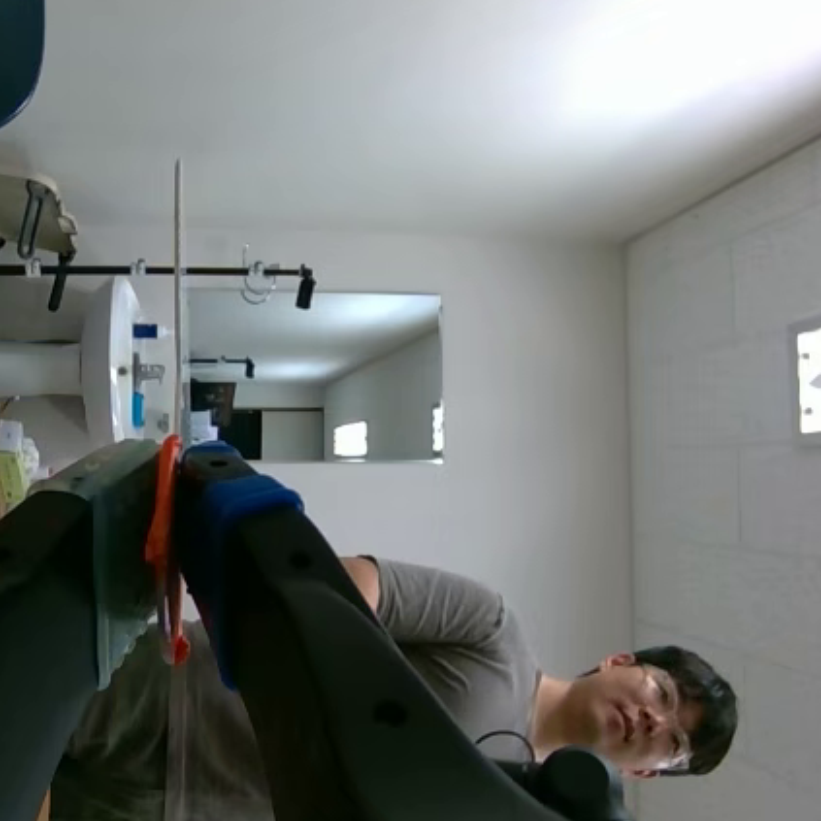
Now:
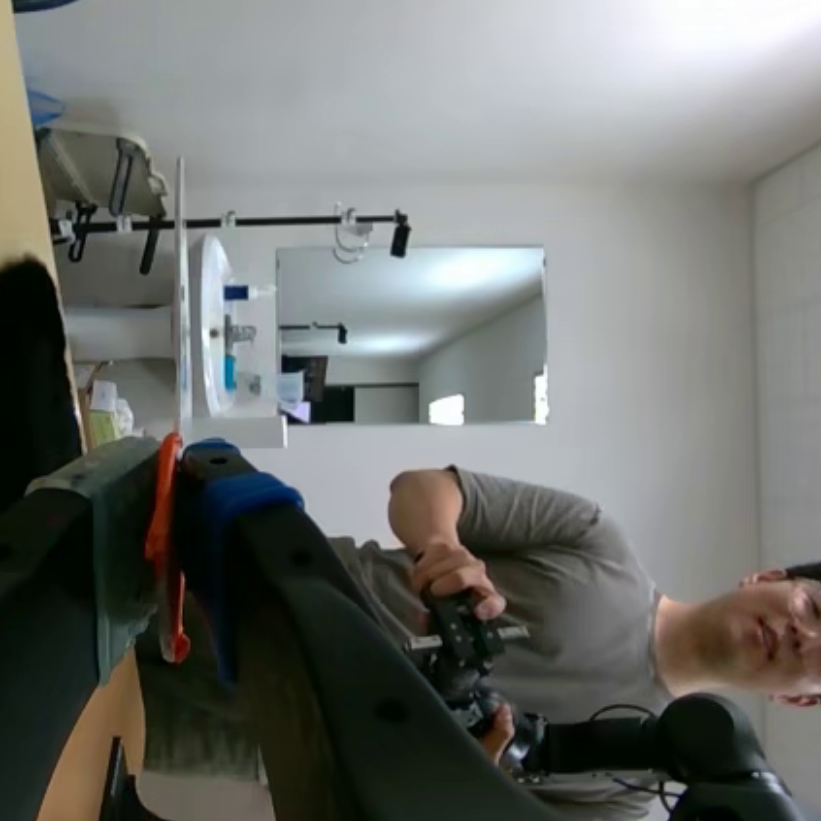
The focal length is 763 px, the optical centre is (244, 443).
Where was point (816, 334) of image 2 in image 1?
[680, 386]
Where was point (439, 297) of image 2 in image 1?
[344, 331]
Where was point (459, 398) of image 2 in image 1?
[362, 425]
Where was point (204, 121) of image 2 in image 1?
[115, 165]
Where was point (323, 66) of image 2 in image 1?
[232, 123]
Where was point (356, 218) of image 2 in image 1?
[263, 270]
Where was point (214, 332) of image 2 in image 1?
[122, 370]
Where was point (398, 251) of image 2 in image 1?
[304, 303]
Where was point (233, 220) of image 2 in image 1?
[143, 268]
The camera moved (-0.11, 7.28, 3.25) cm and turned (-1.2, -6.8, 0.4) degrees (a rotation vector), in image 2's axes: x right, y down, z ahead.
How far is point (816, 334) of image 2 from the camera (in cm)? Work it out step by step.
In image 1: (680, 386)
Lens distortion: too large to triangulate
Depth ≈ 213.2 cm
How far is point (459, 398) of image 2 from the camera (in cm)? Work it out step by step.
In image 1: (362, 425)
Lens distortion: small
With the camera's turn undone = (362, 425) rotated by (1.2, 6.8, -0.4) degrees = (457, 407)
Disparity in y = 407 - 398 = 9 px, too small to triangulate
Depth ≈ 301.0 cm
